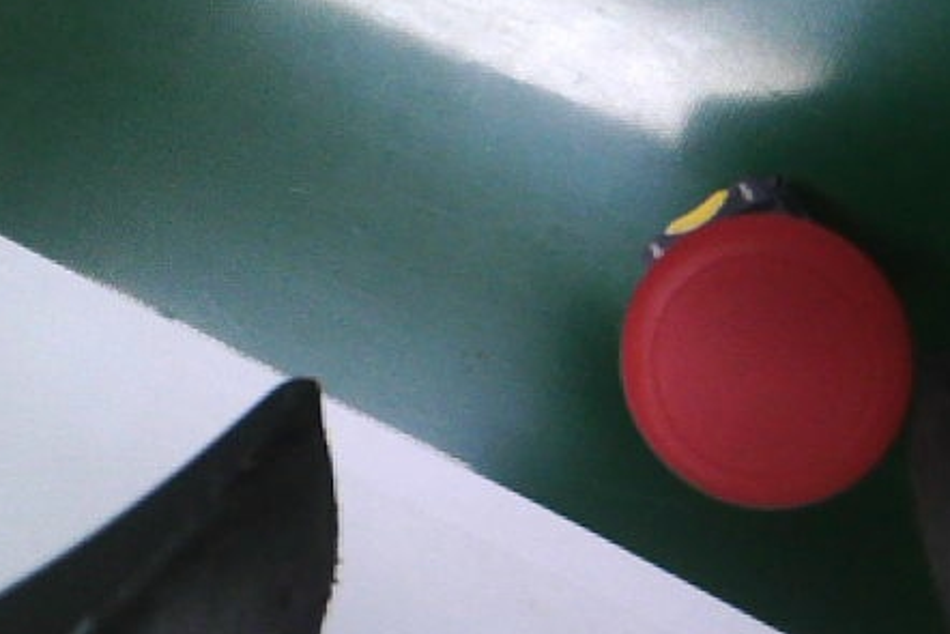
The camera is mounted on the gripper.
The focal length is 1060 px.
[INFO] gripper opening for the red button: 3.8 centimetres
